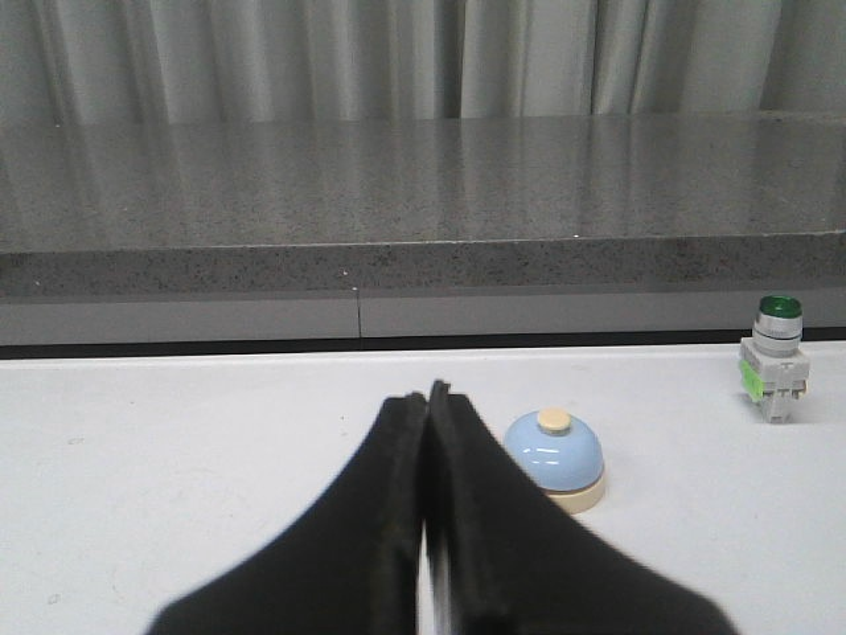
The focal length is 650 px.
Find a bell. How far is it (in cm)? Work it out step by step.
Location: (558, 457)
Endpoints: (525, 415), (600, 496)
Apparent span = sqrt((600 - 525)^2 + (496 - 415)^2) = 110 px
Actual span: about 6.2 cm
Distance from the camera = focal length * actual span / apparent span = 650 * 6.2 / 110 = 36.6 cm
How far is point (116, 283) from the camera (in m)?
0.522
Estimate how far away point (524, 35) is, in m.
1.041
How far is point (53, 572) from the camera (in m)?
0.338
